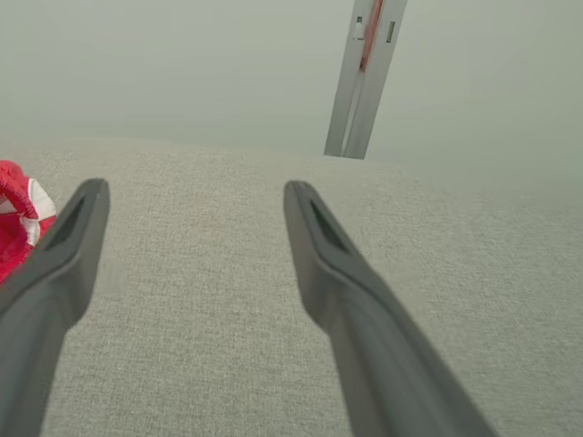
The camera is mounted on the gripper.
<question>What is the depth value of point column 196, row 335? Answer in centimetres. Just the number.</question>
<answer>27.6</answer>
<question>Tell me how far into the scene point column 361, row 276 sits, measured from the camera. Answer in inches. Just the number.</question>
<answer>3.6</answer>
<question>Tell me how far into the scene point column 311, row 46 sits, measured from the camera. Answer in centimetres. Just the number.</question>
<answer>78.5</answer>
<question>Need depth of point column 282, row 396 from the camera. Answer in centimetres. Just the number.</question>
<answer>25.9</answer>
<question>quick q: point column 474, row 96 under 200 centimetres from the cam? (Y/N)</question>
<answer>Y.</answer>
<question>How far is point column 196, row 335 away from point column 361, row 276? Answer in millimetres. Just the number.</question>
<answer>209</answer>
